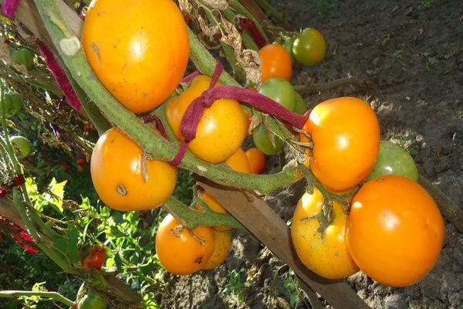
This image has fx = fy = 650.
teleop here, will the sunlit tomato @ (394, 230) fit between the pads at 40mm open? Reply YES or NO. NO.
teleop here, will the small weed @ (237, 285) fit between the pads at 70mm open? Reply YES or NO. YES.
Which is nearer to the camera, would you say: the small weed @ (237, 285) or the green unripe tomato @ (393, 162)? The green unripe tomato is closer to the camera.
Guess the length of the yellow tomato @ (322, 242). 57mm, roughly.
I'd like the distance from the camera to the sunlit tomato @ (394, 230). About 374mm from the camera.
